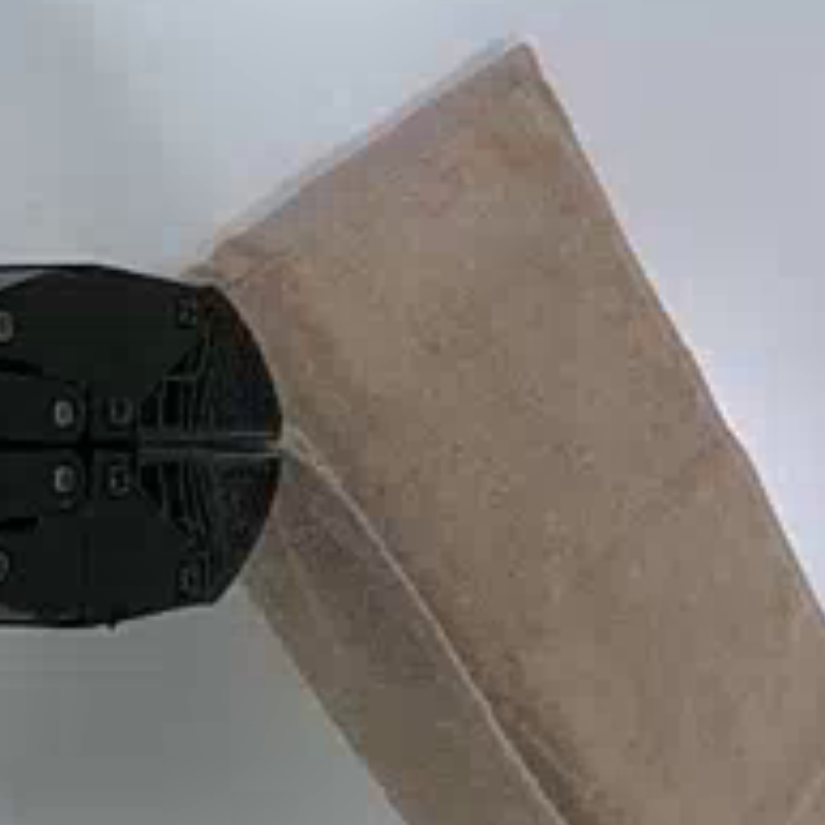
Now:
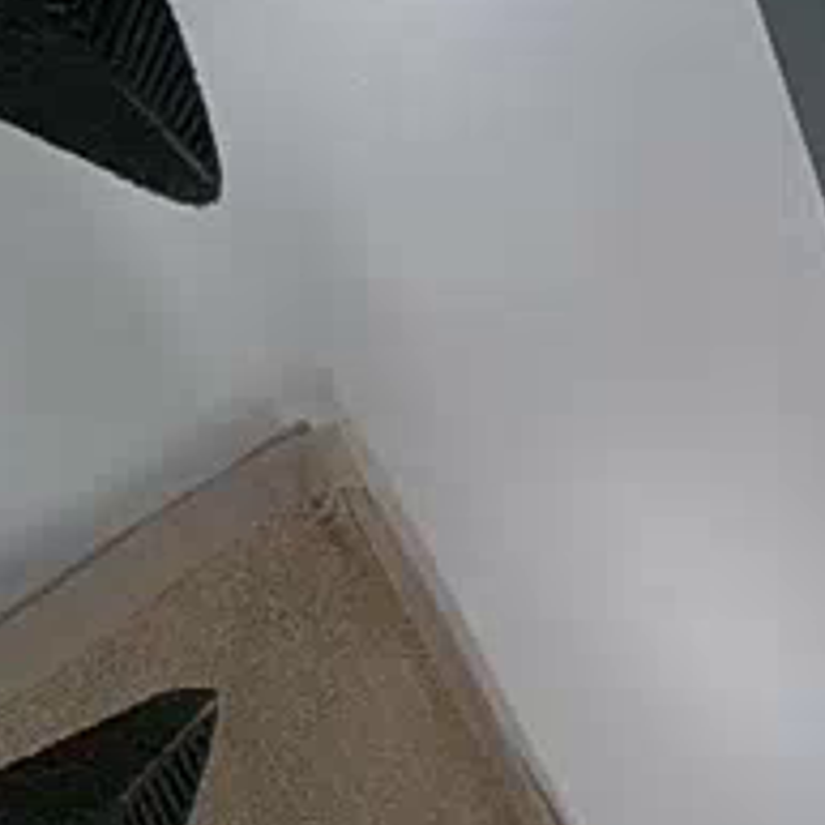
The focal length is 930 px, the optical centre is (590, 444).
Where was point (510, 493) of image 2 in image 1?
[661, 130]
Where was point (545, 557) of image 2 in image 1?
[687, 179]
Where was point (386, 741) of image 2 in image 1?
[614, 285]
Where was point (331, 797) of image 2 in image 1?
[588, 318]
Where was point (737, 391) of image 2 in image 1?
[795, 69]
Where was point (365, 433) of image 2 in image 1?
[572, 79]
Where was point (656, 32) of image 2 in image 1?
out of view
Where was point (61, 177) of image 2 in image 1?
out of view
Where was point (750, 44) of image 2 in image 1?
out of view
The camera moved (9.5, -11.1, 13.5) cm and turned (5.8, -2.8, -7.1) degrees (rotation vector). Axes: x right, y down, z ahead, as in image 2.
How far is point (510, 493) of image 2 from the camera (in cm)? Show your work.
In image 1: (661, 130)
Lens distortion: small
Corrected for the turn = (661, 130) rotated by (-5.8, 2.8, 7.1) degrees = (736, 244)
Shift in y = 244 − 493 = -249 px
Pixels from centre = 244 − 444 = -200 px
Depth = (focal length × move down − pixels from centre × move ahead) ÷ shift = (930 × (-11.1) − (-200) × 13.5) ÷ (-249) = (-10323 − (-2700)) ÷ (-249) = -7623 ÷ (-249) = 30.6 cm
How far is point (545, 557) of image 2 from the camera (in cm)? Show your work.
In image 1: (687, 179)
Lens distortion: small
Corrected for the turn = (687, 179) rotated by (-5.8, 2.8, 7.1) degrees = (756, 293)
Shift in y = 293 − 557 = -264 px
Pixels from centre = 293 − 444 = -151 px
Depth = (focal length × move down − pixels from centre × move ahead) ÷ shift = (930 × (-11.1) − (-151) × 13.5) ÷ (-264) = (-10323 − (-2038.5)) ÷ (-264) = -8284.5 ÷ (-264) = 31.4 cm
